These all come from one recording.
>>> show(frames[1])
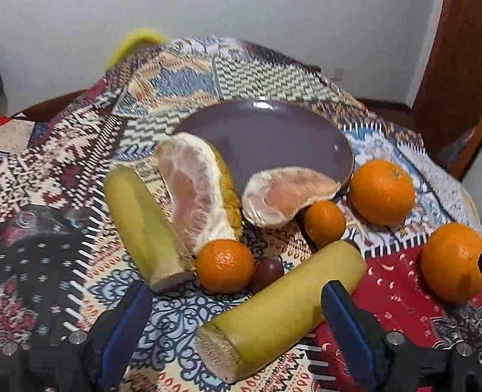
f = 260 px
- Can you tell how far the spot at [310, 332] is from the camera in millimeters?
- Approx. 136 millimetres.
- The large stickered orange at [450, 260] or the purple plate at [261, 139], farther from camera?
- The purple plate.
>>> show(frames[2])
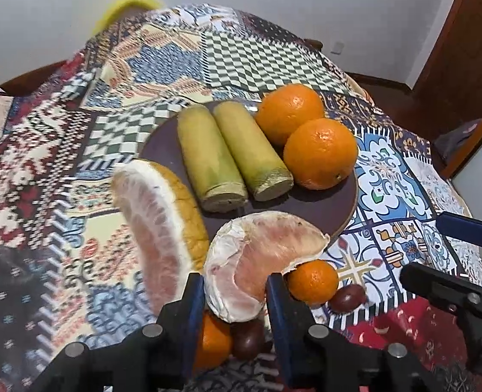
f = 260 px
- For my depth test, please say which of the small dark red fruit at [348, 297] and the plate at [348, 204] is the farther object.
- The plate.
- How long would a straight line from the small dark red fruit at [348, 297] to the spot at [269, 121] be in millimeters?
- Approx. 157 millimetres.
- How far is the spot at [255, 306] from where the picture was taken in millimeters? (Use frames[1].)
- Approx. 125 millimetres.
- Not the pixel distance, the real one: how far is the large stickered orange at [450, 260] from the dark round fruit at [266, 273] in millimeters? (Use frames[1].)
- Approx. 136 millimetres.
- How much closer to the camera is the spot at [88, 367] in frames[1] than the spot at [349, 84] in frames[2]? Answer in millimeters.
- 466 millimetres.
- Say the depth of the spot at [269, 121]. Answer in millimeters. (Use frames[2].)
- Approx. 227 millimetres.
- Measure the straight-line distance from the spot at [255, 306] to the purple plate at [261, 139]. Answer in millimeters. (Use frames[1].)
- Approx. 206 millimetres.
